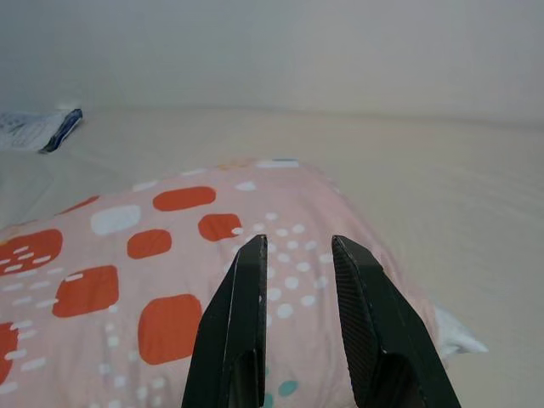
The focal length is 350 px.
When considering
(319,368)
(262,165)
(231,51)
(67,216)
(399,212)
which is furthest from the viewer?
(231,51)

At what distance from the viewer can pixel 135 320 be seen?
29.5 cm

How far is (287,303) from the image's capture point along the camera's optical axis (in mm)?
316

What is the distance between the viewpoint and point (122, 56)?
859 mm

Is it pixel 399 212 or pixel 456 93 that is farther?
pixel 456 93

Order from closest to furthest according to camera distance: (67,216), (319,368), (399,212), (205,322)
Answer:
(205,322)
(319,368)
(67,216)
(399,212)

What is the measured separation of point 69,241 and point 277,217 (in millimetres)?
221

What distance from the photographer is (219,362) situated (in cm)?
6.5

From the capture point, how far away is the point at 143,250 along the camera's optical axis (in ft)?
1.139

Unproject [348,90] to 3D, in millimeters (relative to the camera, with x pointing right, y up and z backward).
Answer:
(190, 270, -850)

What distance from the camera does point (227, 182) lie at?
44.1 centimetres

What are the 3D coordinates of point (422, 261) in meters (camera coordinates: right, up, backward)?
(0.234, -0.096, -0.536)

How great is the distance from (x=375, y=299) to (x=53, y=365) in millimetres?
294

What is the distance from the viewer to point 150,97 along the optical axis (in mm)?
911

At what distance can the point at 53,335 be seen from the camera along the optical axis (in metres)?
0.284

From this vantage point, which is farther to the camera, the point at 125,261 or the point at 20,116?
the point at 20,116

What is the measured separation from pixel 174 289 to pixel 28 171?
2.246 ft

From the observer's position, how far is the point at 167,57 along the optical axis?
2.789 ft

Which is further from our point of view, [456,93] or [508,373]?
[456,93]

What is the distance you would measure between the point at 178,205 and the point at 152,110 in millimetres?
613

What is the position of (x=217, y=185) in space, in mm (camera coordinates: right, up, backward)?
(-69, 18, -435)

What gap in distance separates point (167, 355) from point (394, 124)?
764 millimetres

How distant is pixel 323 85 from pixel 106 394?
77.0cm
